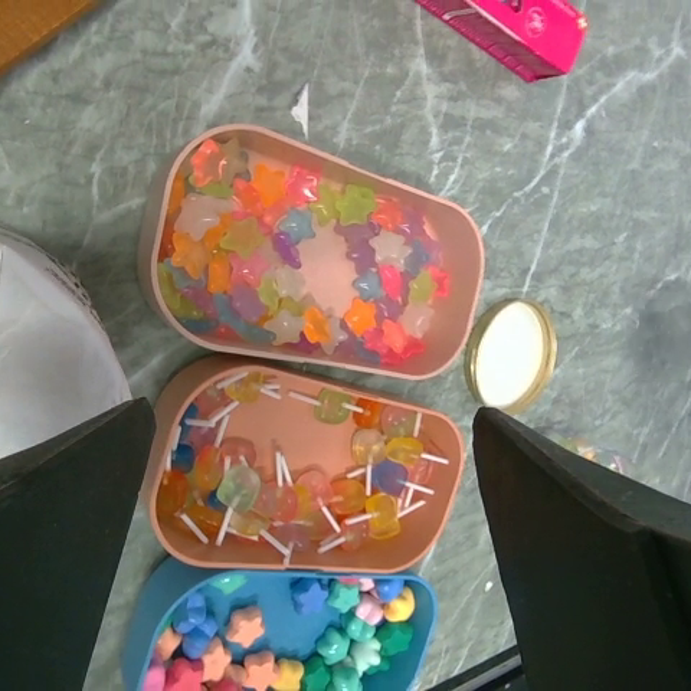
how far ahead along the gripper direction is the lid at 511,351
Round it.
0.19 metres.

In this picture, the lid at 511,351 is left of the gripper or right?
Right.

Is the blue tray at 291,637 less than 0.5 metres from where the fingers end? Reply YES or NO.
YES.

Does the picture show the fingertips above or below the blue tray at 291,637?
Above.

